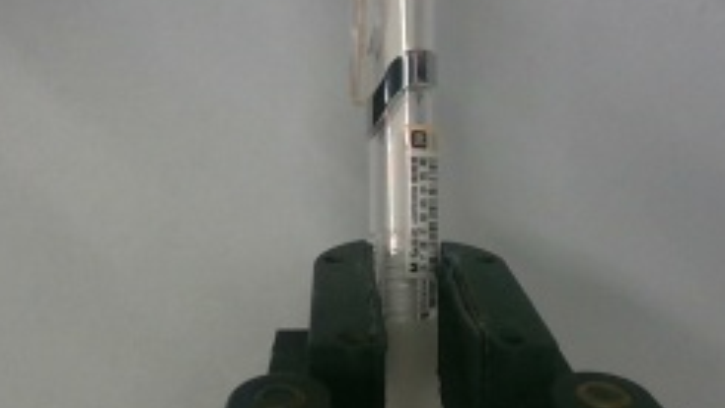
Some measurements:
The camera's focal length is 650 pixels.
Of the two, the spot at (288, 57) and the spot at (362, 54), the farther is the spot at (288, 57).
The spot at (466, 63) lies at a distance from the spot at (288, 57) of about 3.7 centimetres.
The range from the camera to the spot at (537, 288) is 11.7 centimetres.
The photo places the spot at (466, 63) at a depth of 12.8 centimetres.
